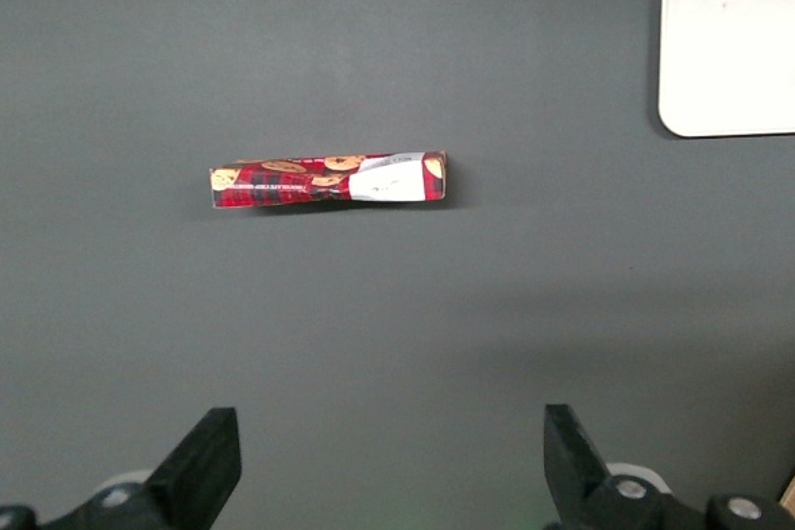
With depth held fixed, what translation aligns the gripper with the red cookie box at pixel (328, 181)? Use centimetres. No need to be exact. 8 cm left, then 5 cm up
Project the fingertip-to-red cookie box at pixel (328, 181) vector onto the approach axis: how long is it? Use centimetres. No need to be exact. 38 cm
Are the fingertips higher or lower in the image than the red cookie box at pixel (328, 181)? lower
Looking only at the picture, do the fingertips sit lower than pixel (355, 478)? no
